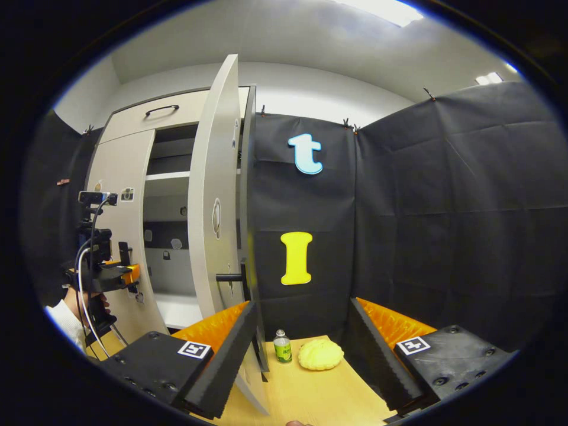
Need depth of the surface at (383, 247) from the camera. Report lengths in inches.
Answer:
33.5 in
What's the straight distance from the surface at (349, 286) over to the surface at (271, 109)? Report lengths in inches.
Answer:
52.8 in
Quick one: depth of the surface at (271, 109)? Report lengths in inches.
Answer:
41.3 in
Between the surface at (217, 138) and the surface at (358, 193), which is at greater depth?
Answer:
the surface at (358, 193)
